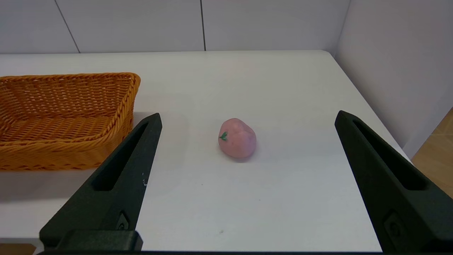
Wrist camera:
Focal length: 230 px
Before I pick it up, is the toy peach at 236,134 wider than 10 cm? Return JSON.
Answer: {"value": false}
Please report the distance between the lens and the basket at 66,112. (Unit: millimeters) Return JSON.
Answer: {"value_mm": 420}
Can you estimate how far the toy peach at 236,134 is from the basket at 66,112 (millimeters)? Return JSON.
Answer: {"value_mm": 330}
